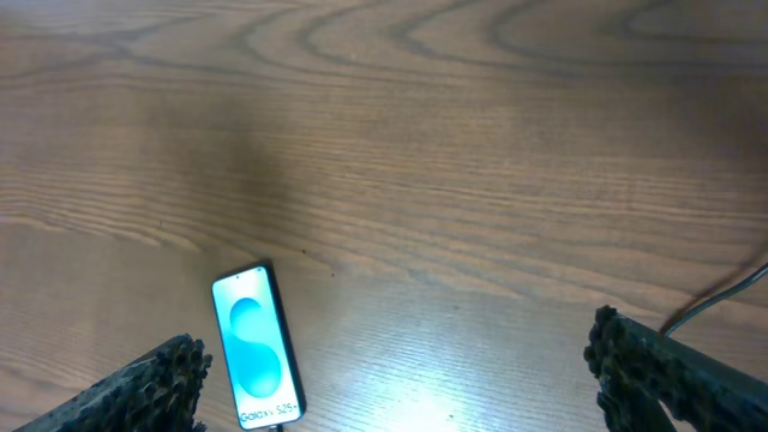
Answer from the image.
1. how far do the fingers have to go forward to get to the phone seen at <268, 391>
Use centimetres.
20.7 cm.
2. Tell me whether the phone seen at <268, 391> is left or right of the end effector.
Left.
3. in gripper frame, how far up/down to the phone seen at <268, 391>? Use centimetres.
25.2 cm down.
